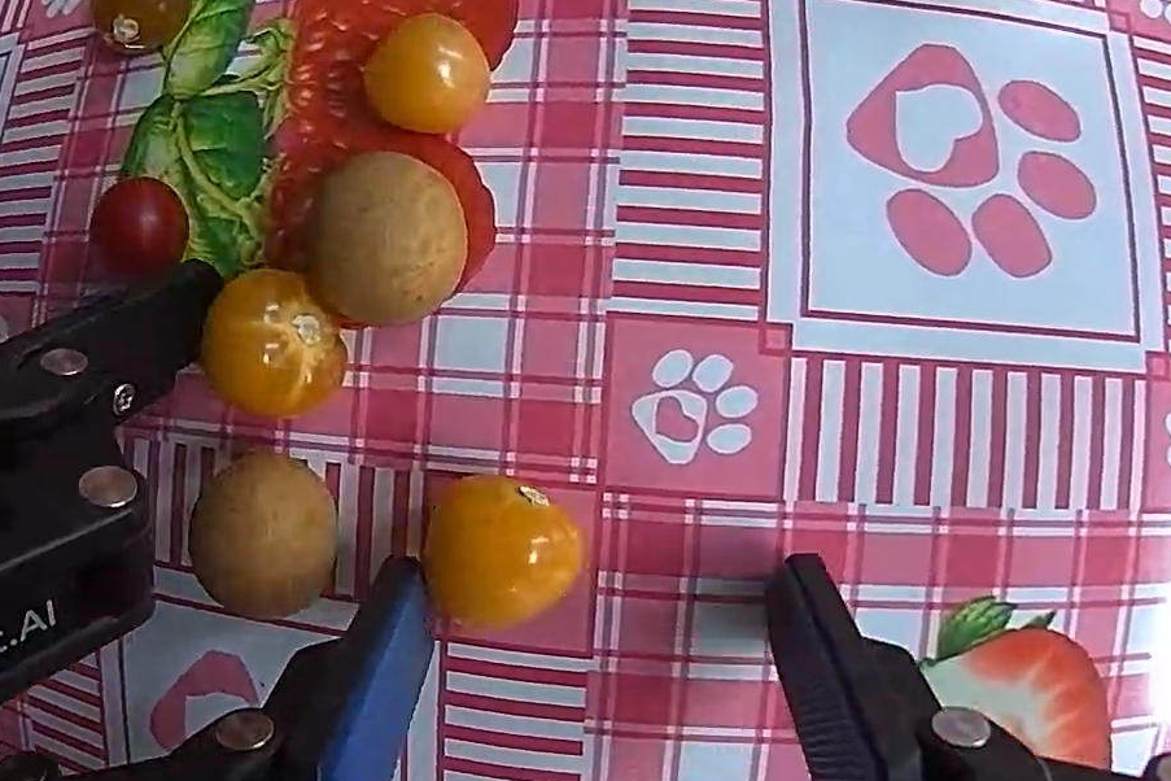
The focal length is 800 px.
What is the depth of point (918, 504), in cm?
12.5
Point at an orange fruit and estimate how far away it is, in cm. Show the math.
Position in the image: (502, 550)
Edges: (423, 566), (581, 531)
Size in pixels = sqrt((581 - 423)**2 + (566 - 531)**2) = 162 px
True size ~ 2.4 cm
Distance = focal length * true size / size in pixels = 800 * 2.4 / 162 = 11.9 cm
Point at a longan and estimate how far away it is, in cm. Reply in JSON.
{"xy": [261, 535], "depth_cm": 11.2}
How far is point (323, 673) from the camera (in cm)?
8.6
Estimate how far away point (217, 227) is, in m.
0.141
